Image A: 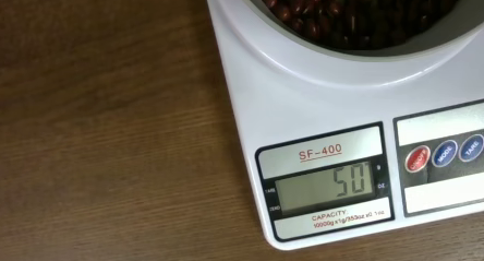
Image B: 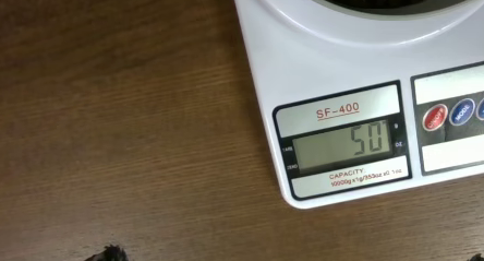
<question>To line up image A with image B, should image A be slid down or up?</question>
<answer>up</answer>
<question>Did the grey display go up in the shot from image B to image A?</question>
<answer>no</answer>
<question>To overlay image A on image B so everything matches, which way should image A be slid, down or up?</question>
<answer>up</answer>
